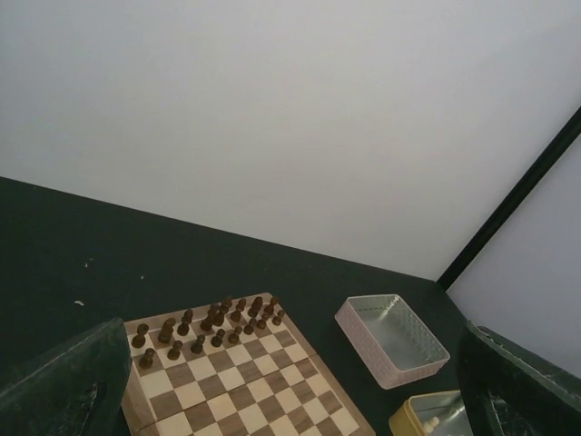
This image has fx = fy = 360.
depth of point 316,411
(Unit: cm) 49
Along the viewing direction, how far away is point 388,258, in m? 1.01
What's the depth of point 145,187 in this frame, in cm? 74
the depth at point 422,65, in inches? 28
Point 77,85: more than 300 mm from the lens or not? yes
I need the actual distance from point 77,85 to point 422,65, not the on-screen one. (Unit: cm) 65
